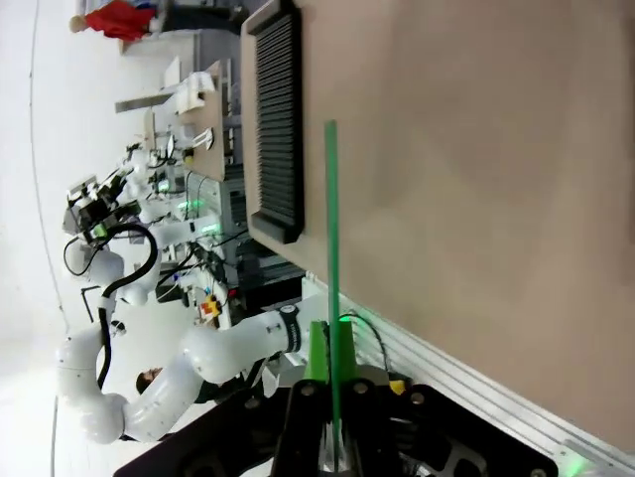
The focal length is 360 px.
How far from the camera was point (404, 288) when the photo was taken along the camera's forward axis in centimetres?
49.0

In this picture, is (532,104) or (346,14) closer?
(532,104)

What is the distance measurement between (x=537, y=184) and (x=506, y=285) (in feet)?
0.371

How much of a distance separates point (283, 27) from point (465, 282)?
558 millimetres

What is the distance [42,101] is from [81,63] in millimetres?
700

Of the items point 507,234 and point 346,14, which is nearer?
point 507,234

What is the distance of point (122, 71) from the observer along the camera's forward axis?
3.717 m

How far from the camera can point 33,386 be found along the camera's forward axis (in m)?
3.077

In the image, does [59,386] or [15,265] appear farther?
[15,265]

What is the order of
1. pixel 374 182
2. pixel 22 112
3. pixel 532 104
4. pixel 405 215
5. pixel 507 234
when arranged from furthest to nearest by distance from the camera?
pixel 22 112, pixel 374 182, pixel 405 215, pixel 507 234, pixel 532 104

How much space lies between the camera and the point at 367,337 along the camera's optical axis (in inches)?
33.31

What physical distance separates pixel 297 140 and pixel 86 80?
14.625ft

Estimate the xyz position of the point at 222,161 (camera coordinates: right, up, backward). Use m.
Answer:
(-0.475, 0.417, -1.693)

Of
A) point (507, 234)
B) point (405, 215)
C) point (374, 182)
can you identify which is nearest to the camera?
point (507, 234)

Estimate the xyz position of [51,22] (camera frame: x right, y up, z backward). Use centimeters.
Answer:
(-333.0, 277.6, -286.5)

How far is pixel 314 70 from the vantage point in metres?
0.582

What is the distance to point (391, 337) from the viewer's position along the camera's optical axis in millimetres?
773

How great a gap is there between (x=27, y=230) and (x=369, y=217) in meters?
5.001

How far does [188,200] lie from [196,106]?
83.6 cm

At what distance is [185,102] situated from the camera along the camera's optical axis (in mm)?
1941

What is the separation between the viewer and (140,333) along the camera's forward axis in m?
4.414

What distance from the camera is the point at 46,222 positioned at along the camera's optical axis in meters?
3.744

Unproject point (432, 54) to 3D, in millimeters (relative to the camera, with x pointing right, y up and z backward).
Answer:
(134, 225, -364)
